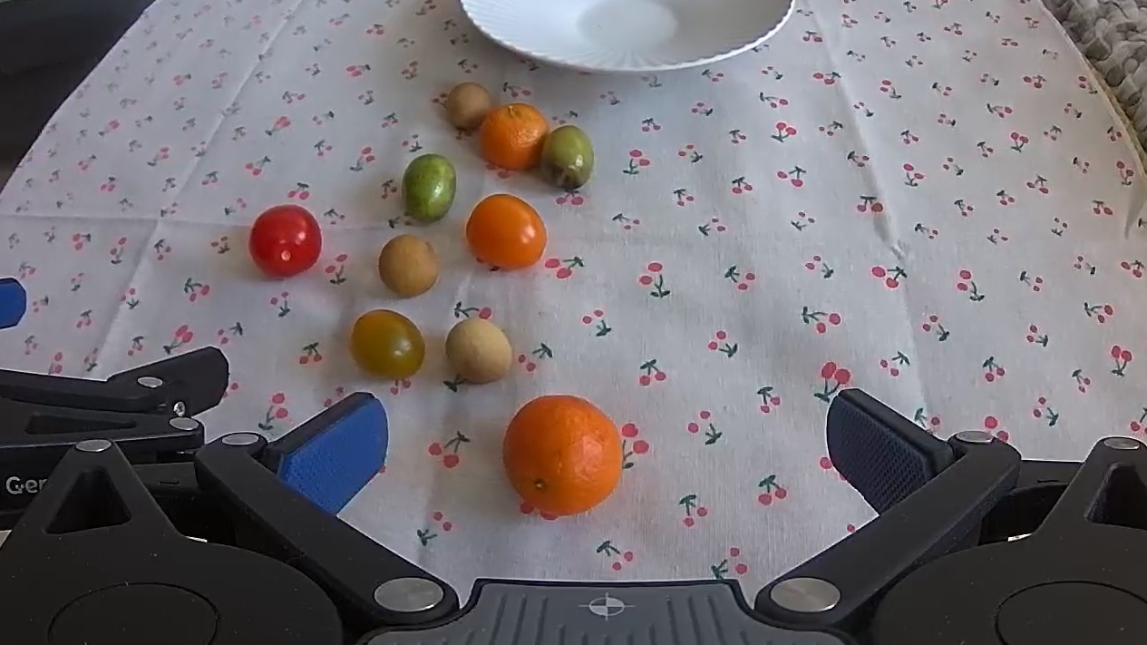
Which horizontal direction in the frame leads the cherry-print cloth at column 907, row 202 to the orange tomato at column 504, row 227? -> left
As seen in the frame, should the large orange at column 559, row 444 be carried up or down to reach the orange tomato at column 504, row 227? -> up
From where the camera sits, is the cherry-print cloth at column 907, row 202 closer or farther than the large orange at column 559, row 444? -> farther
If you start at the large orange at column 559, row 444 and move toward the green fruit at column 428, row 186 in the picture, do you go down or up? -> up
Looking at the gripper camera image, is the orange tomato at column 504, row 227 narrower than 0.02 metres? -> no
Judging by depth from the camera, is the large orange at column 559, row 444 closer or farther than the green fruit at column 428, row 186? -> closer
